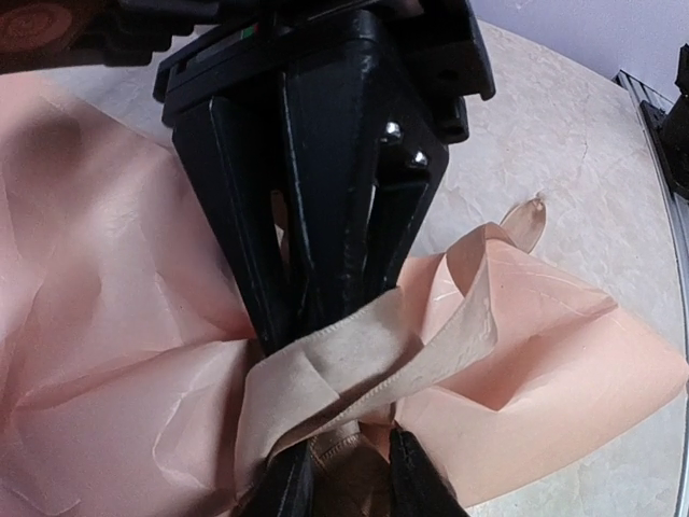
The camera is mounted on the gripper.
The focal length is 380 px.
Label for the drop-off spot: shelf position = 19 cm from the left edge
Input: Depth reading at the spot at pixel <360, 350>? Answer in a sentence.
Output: By my estimate, the spot at pixel <360, 350> is 9 centimeters from the camera.
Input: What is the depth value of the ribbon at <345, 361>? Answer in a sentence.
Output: Seen from the camera, the ribbon at <345, 361> lies at a depth of 8 centimeters.
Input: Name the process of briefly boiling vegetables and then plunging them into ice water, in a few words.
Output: Blanching and shocking
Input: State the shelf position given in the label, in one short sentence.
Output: The shelf position is 19 cm from the left edge.
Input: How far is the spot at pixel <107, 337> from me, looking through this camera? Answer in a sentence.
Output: The distance between the lens and the spot at pixel <107, 337> is 10 centimeters.
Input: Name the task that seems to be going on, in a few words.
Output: Handling a ribbon on wrapping
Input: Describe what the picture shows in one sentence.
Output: A black gripper reaches down to a beige ribbon around crinkled peach-pink wrapping on a pale surface.
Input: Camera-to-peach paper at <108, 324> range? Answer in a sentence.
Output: The photo places the peach paper at <108, 324> at a depth of 10 centimeters.
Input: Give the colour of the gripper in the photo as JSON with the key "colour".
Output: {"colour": "black"}
